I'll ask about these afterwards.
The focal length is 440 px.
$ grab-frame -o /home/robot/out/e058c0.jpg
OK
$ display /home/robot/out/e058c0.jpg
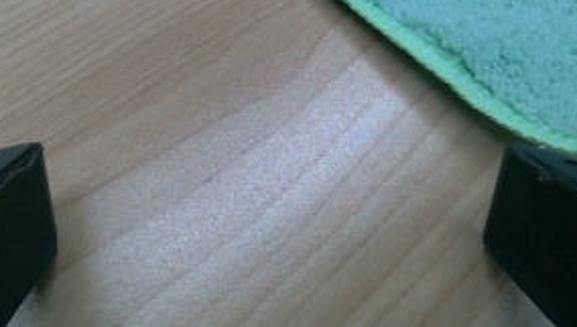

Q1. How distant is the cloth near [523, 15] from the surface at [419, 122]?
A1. 4.5 centimeters

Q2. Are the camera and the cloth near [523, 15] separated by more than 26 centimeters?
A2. no

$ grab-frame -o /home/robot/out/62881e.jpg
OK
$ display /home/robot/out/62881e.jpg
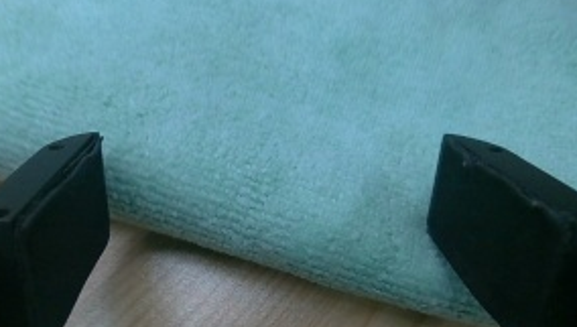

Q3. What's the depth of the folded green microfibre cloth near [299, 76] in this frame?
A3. 12.4 centimeters

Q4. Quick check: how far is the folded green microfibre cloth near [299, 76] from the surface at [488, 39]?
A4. 6.3 centimeters

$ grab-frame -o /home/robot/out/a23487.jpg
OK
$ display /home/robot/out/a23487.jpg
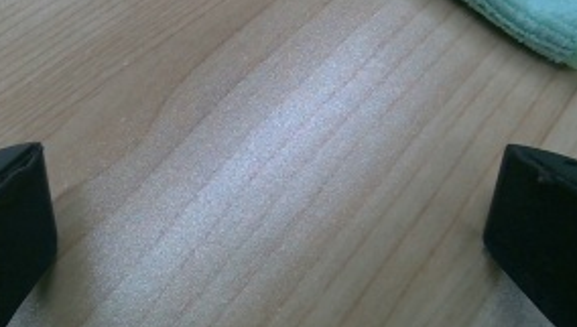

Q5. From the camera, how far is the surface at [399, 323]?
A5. 9.3 centimeters

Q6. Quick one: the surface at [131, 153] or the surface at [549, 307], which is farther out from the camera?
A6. the surface at [131, 153]

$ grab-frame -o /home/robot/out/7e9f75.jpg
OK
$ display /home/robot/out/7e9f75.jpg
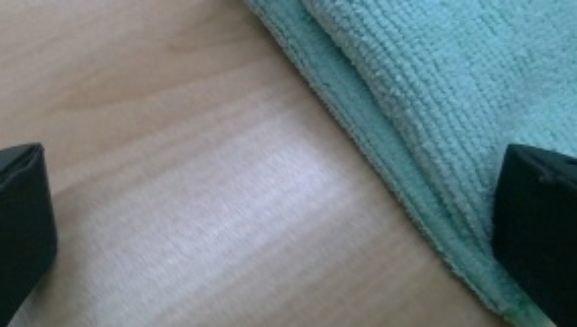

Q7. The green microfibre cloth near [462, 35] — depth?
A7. 9.3 centimeters

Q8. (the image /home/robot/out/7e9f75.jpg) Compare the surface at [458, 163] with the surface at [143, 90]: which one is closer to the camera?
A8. the surface at [458, 163]

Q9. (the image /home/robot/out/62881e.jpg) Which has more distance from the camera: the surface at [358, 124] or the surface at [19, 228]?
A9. the surface at [358, 124]

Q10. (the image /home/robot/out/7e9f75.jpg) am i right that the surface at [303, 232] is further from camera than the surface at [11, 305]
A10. yes

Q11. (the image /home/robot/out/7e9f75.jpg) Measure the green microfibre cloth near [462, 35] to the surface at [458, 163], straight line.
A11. 2.7 centimeters

